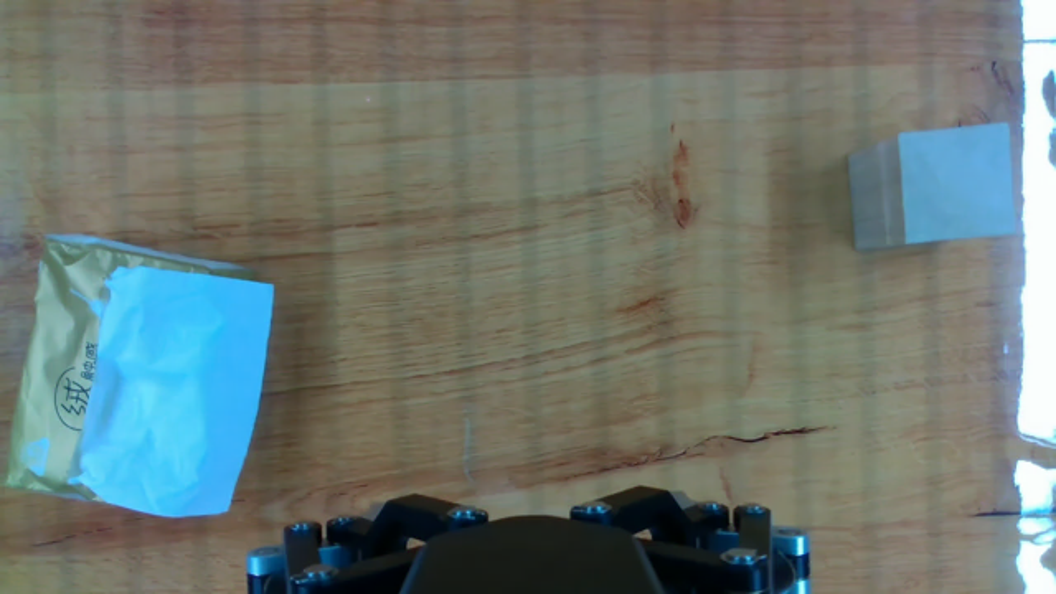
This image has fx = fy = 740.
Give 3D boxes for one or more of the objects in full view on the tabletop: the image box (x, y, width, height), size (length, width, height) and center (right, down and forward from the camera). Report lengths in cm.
- white box: [848, 124, 170, 125], [6.4, 5.8, 6.2], [22.2, -5.9, 42.0] cm

